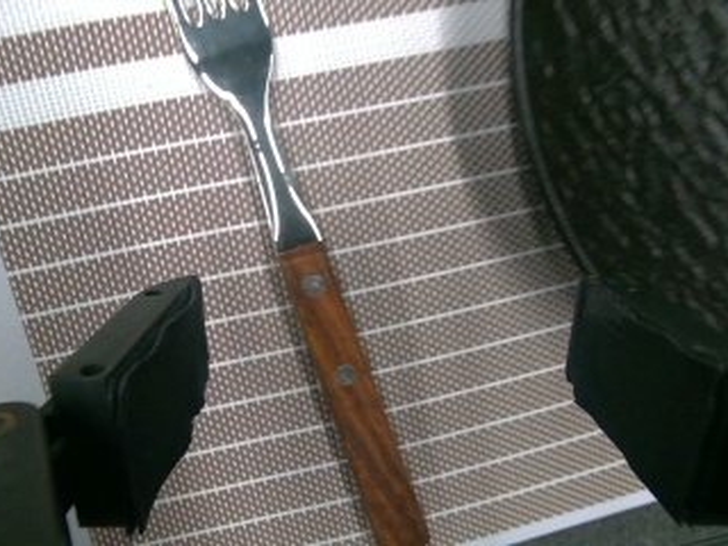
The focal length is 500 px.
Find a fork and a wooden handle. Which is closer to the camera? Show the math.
Fork: at (224, 28), depth ≈ 13.2 cm
Wooden handle: at (394, 515), depth ≈ 15.3 cm
Comparison: 13.2 < 15.3
Closer to the camera: fork
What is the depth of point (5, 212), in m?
0.135
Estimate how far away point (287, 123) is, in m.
0.139
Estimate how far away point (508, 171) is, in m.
0.148
